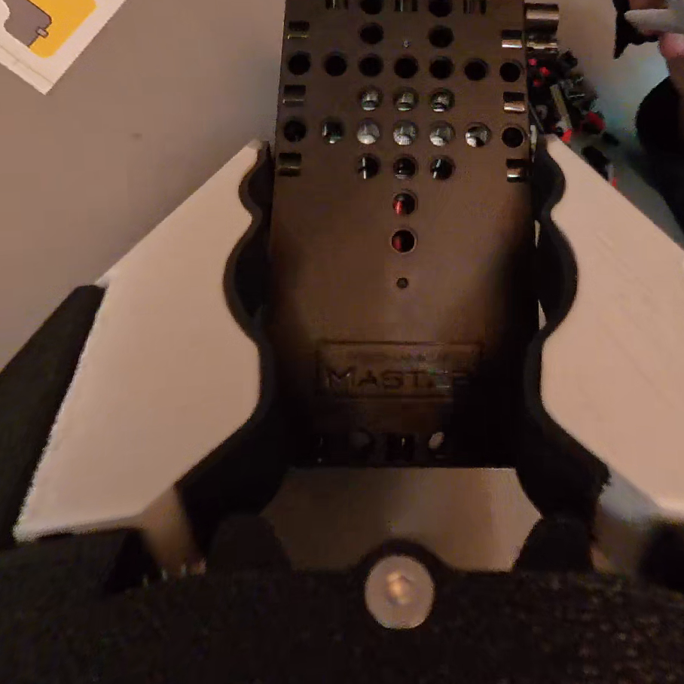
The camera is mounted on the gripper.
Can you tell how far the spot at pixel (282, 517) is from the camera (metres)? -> 0.149 metres
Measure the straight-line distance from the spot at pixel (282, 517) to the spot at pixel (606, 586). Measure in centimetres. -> 10.0 centimetres
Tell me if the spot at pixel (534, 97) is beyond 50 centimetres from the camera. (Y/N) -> N
